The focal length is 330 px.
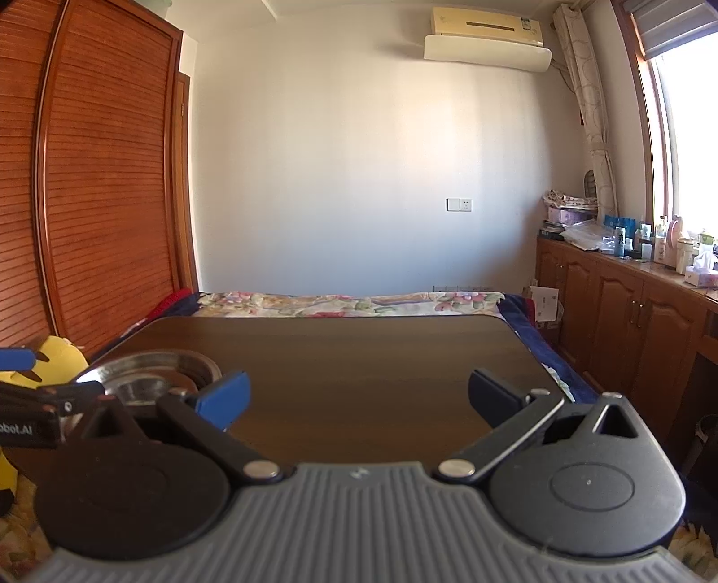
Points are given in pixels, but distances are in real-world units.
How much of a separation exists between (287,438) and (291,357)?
0.167 meters

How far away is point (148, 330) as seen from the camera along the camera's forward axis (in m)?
0.534

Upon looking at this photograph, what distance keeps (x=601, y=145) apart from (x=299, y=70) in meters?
2.065

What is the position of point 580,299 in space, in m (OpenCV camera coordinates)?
(1.189, 0.032, 1.514)

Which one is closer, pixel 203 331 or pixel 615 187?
pixel 203 331

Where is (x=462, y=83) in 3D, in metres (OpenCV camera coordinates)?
(0.683, -1.426, 1.839)

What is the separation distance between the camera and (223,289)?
7.804ft

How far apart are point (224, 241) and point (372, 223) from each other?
109.5 cm

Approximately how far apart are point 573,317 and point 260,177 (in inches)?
86.57

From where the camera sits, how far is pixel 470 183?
2026mm

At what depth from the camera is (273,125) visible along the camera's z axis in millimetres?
2028

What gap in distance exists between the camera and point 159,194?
3.845 ft

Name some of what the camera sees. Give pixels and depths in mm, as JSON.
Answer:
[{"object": "floral bed", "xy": [350, 302], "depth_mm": 1475}]

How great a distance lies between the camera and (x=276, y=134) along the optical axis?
2045 millimetres

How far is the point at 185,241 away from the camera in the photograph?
83.85 inches

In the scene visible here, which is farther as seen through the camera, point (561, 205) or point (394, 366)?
point (561, 205)

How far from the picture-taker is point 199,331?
0.528 metres

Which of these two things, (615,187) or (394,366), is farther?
(615,187)
